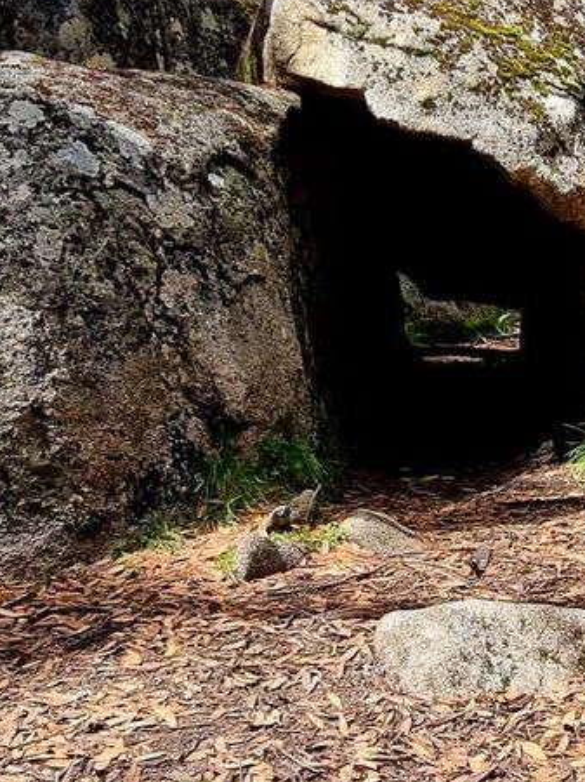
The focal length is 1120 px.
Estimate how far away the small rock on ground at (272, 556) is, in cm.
387.7
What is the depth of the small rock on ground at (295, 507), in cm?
426.6
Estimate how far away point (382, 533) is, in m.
4.21
